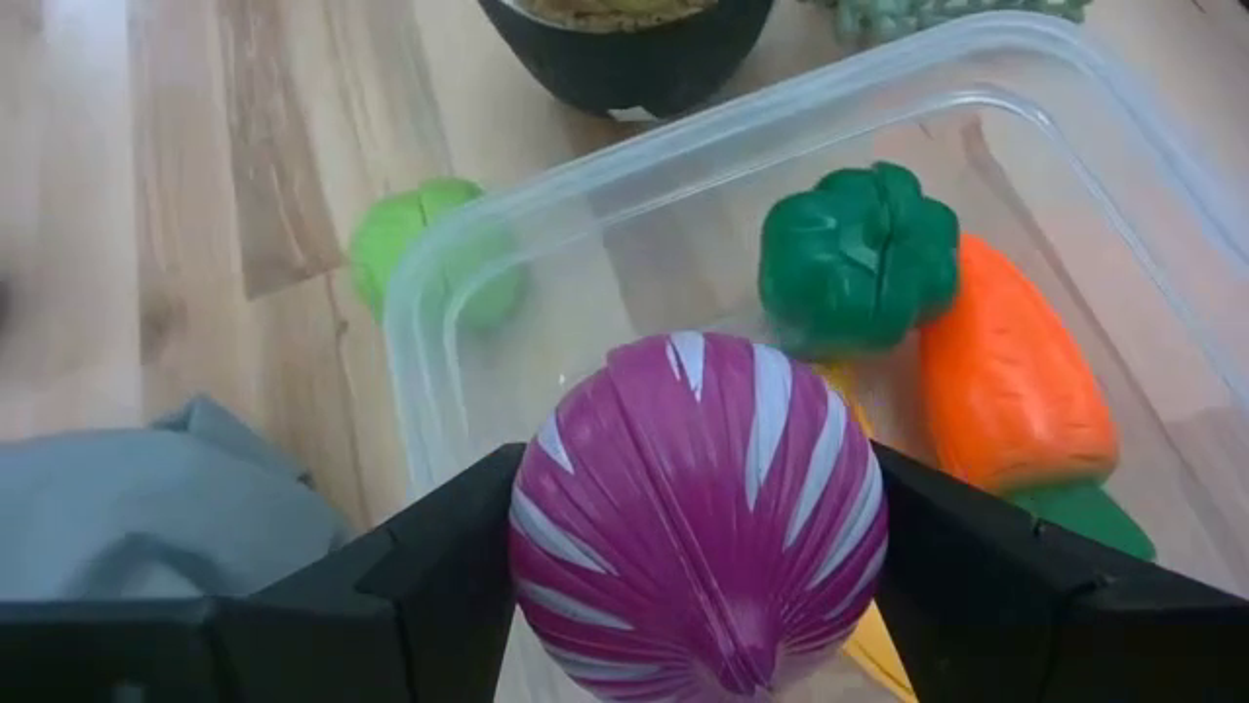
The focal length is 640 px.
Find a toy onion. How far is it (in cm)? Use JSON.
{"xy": [699, 520], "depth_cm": 7.2}
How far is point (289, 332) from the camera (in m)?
0.225
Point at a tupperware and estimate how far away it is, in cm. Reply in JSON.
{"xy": [617, 207], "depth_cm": 15.2}
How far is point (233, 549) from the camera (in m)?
0.159
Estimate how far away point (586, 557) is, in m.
0.074
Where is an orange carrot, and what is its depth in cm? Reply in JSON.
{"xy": [1021, 426], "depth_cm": 14.2}
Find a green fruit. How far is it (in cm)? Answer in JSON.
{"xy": [410, 211], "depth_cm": 18.7}
